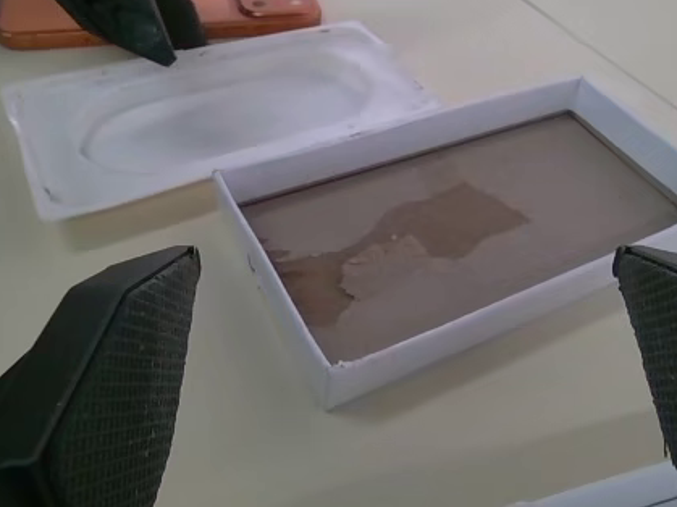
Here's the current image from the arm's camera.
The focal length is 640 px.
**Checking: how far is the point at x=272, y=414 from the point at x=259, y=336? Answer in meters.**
Close to 0.027 meters.

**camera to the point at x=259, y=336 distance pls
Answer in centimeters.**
Its depth is about 20.1 centimeters.

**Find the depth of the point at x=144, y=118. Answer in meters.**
0.267 meters or so.

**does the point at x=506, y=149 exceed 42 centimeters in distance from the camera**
No.

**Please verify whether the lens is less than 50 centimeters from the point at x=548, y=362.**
Yes.

